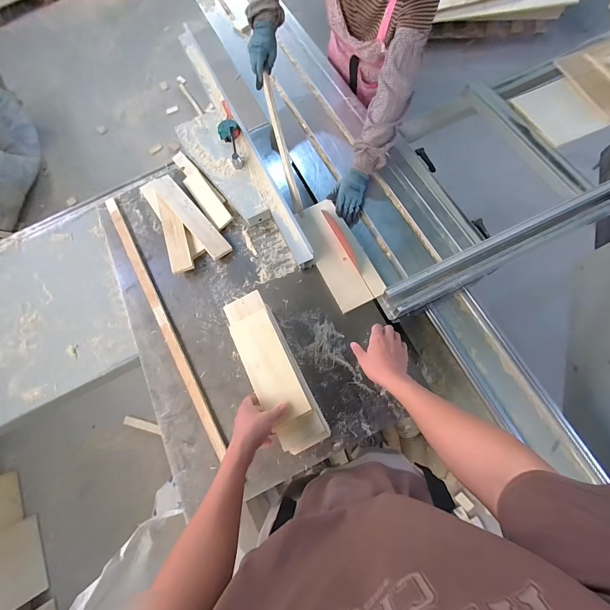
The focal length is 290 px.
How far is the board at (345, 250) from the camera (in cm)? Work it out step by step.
Edges: (311, 206), (366, 303)
Real span ≈ 31.5 cm
Apparent span = √((366 - 311)² + (303 - 206)²) = 112 px
Depth = focal length × real span / apparent span = 290 × 31.5 / 112 = 81.6 cm
